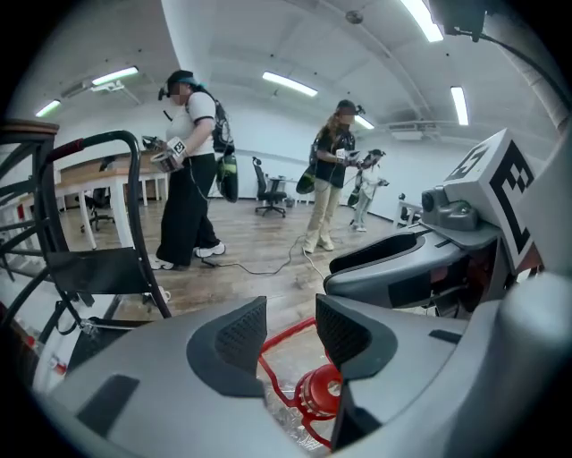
Is it more than 90 cm from the camera to point (357, 241)? Yes or no? Yes
I'd like the distance from the camera to point (220, 203). Report lengths in centimetres. Digits only. 324
Tell me which of point (206, 257) and point (398, 163) sits nearer to the lens. point (206, 257)
Distance between point (206, 257) and point (260, 156) please
Report lengths in centimetres. Digits only. 363
I wonder if point (401, 131) is further away from the camera than point (326, 114). Yes or no? No
How far back from the lens is point (260, 156) (centimetres)? Digits only. 376
